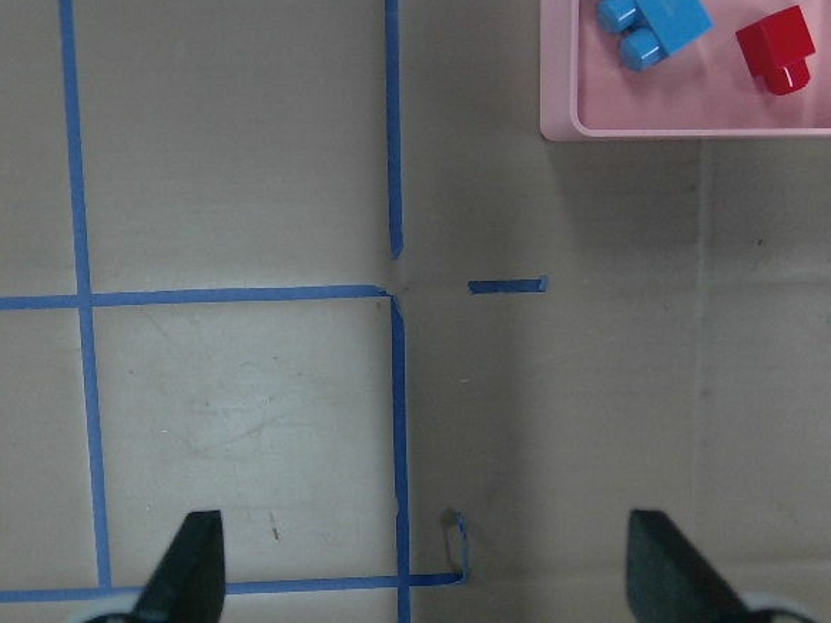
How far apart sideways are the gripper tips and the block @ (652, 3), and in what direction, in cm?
Right 17.6 centimeters
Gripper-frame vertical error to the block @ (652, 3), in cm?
Up 21.7 centimeters
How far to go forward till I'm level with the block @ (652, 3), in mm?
328 millimeters
